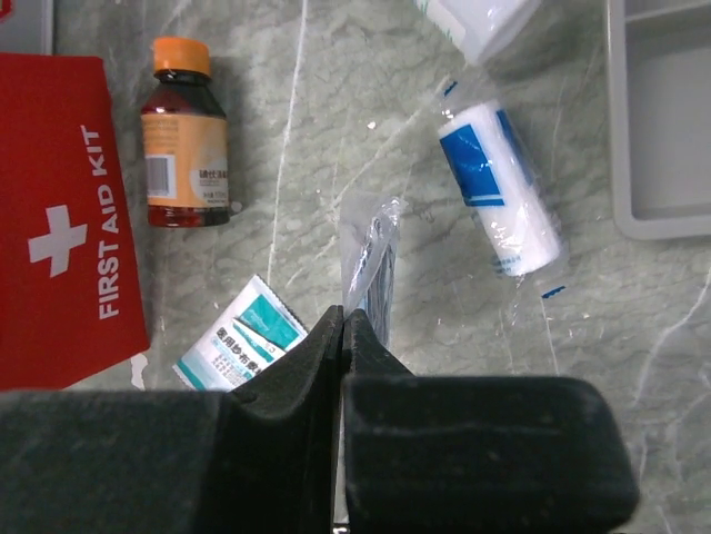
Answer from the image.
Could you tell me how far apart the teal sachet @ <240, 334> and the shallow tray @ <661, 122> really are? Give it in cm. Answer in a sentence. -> The teal sachet @ <240, 334> and the shallow tray @ <661, 122> sit about 26.0cm from each other.
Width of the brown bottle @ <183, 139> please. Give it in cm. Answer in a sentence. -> The brown bottle @ <183, 139> is approximately 4.4cm in width.
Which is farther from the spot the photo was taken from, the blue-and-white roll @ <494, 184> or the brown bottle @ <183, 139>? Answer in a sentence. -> For the blue-and-white roll @ <494, 184> versus the brown bottle @ <183, 139>, the deeper object is the brown bottle.
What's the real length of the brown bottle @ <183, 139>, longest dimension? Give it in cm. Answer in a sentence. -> Measured end to end, the brown bottle @ <183, 139> is approximately 9.9cm.
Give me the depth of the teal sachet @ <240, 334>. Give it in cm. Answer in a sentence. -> In this image, the depth of the teal sachet @ <240, 334> is roughly 28.6cm.
